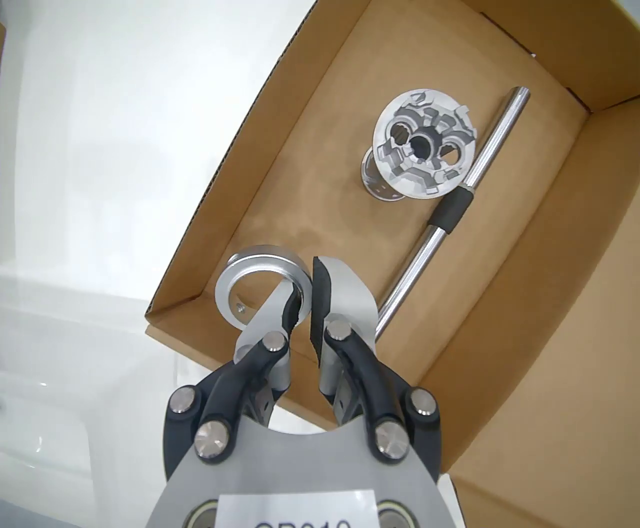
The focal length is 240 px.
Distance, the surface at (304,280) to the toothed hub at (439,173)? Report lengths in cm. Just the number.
9.3
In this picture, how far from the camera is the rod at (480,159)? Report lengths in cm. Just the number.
18.1
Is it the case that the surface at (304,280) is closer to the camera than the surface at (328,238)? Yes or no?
Yes
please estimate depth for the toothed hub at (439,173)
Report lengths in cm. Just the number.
12.6
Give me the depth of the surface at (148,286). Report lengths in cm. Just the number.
19.2
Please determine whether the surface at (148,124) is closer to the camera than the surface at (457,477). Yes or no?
No
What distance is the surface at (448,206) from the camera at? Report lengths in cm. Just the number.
17.8
